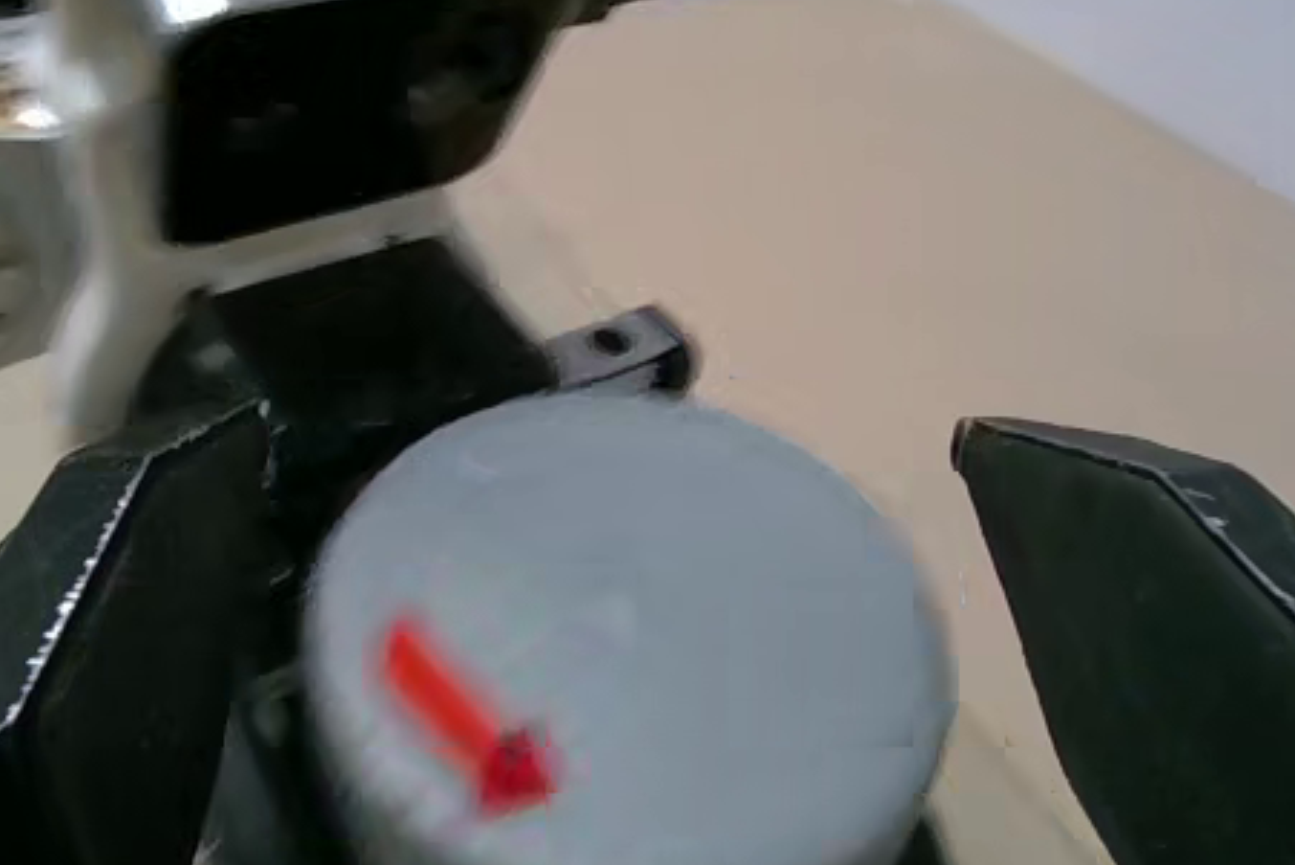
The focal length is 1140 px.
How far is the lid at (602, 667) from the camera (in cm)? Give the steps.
Real size ~ 4.8 cm
Edges: (318, 561), (929, 789)
Size in pixels = sqrt((929 - 318)**2 + (789 - 561)**2) = 652 px
Depth = focal length * real size / size in pixels = 1140 * 4.8 / 652 = 8.4 cm
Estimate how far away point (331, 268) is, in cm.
14.1
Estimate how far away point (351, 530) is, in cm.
9.4
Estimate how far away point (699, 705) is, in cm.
8.2
